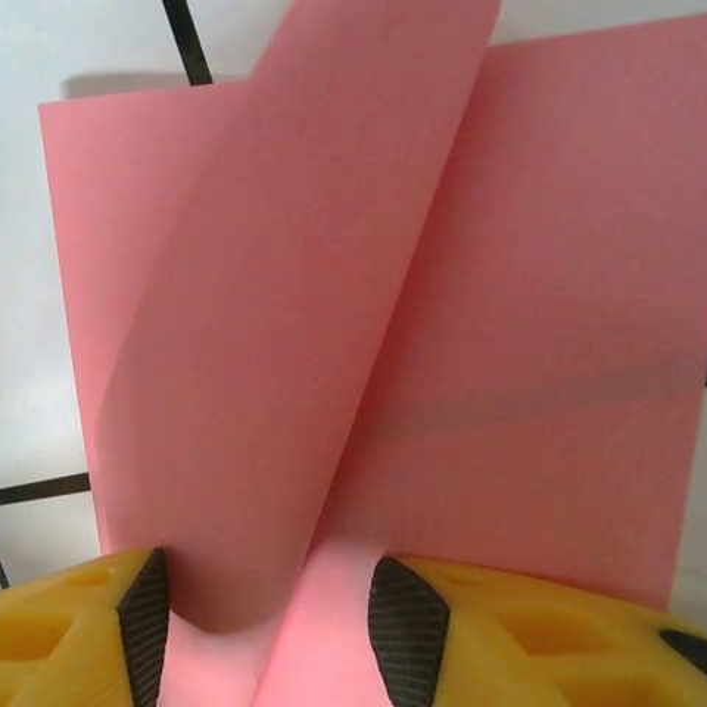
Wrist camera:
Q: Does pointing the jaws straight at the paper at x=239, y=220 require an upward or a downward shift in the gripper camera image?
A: up
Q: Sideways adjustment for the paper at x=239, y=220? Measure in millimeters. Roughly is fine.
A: left: 6
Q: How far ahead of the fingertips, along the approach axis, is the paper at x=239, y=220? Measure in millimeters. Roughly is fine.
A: 8
